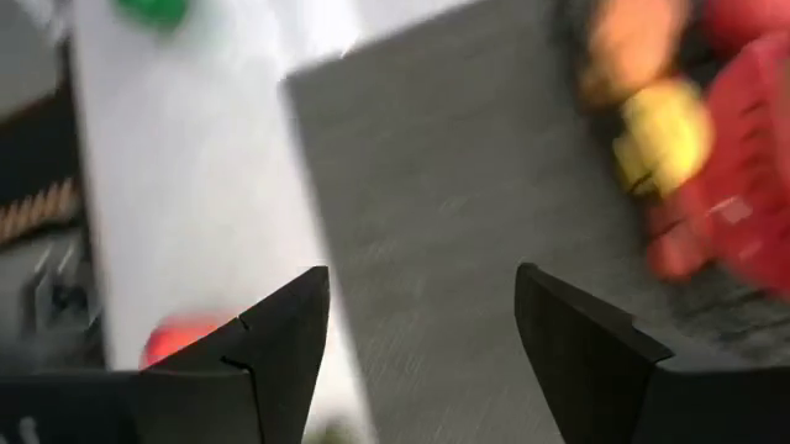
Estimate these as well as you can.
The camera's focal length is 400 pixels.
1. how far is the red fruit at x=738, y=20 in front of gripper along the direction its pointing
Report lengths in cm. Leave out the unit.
18.5
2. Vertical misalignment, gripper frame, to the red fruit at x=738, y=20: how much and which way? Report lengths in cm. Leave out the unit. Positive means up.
8.5
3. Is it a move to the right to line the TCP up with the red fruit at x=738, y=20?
Yep.
